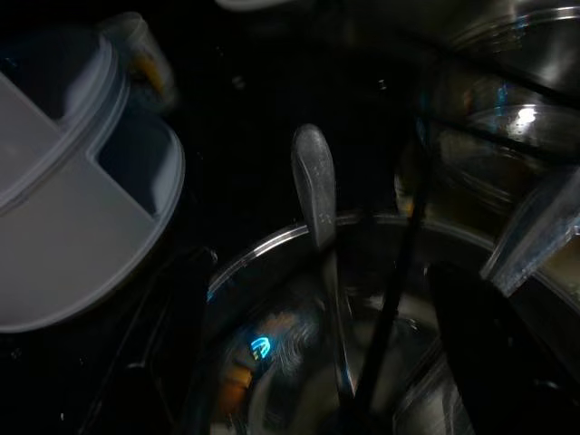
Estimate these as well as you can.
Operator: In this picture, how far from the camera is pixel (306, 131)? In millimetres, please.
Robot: 173
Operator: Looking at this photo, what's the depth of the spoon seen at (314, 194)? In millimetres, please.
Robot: 162
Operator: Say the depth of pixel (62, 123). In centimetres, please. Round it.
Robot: 22
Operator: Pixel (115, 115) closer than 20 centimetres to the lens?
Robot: No
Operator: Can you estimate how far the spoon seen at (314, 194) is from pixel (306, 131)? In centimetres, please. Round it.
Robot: 3
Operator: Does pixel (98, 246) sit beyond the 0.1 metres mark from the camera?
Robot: Yes
